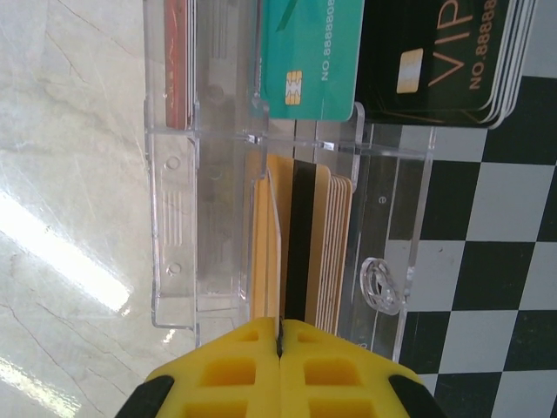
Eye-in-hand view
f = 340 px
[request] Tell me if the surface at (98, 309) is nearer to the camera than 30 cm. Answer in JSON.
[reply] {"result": true}
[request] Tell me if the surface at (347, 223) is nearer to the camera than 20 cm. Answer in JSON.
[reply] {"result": true}
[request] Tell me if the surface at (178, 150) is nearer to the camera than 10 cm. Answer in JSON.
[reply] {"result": false}
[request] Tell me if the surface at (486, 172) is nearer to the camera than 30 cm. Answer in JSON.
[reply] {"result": true}
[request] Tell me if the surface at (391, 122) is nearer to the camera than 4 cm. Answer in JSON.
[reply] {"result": false}
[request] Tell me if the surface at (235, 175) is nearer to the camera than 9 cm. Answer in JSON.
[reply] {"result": false}
